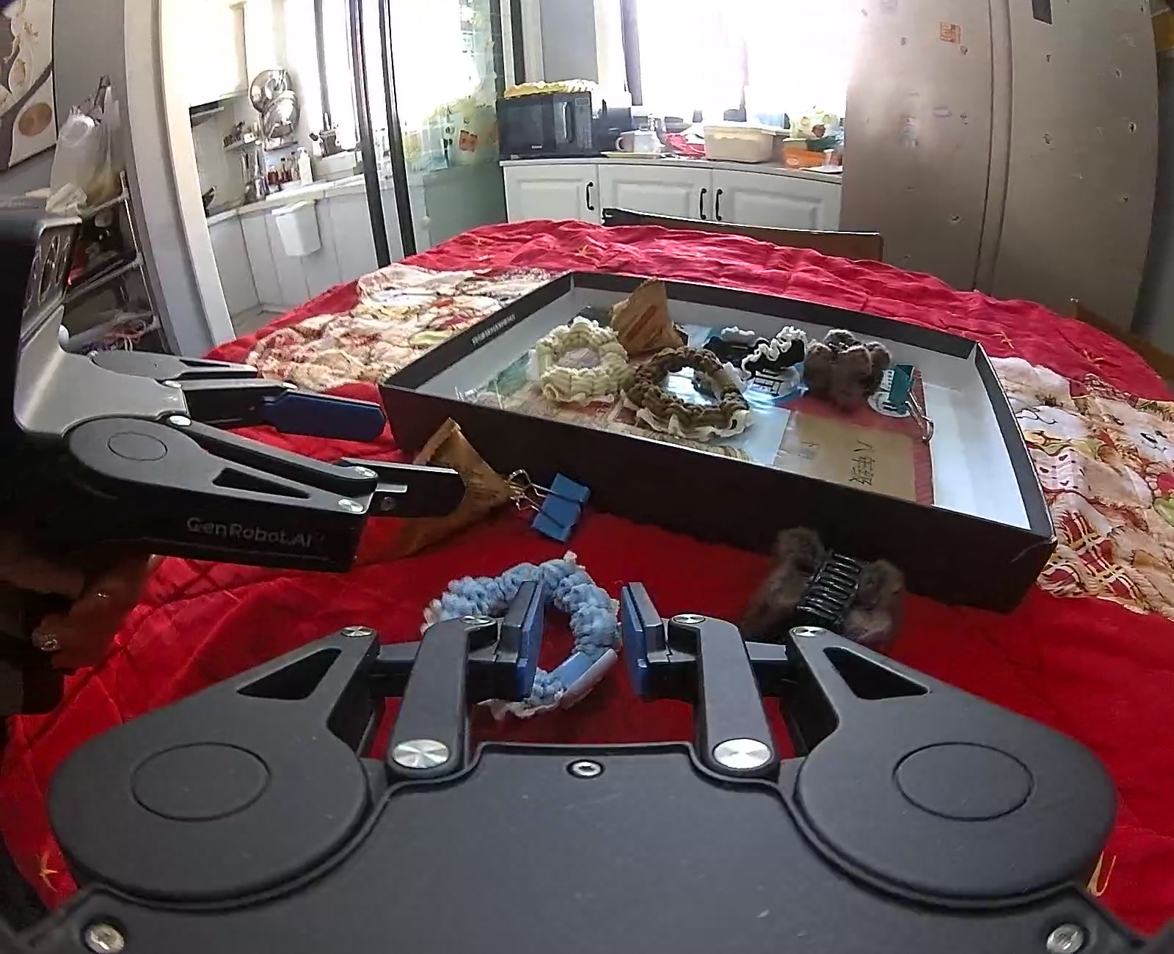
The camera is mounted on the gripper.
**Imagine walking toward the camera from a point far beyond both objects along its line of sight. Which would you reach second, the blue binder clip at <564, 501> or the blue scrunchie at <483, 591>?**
the blue scrunchie

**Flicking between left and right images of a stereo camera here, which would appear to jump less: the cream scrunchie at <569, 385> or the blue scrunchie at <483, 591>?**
the cream scrunchie

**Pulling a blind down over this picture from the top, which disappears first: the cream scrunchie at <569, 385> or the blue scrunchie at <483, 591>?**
the cream scrunchie

